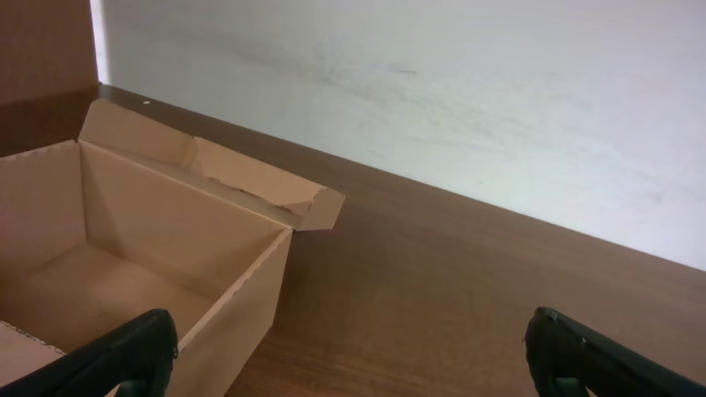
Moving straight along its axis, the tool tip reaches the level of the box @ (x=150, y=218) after 7.0 inches.
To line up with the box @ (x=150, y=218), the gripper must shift left.
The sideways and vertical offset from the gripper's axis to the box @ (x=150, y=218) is 6.5 inches left and 2.7 inches down.
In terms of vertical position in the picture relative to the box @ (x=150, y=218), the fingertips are further down.
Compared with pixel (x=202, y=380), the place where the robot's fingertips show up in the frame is higher.
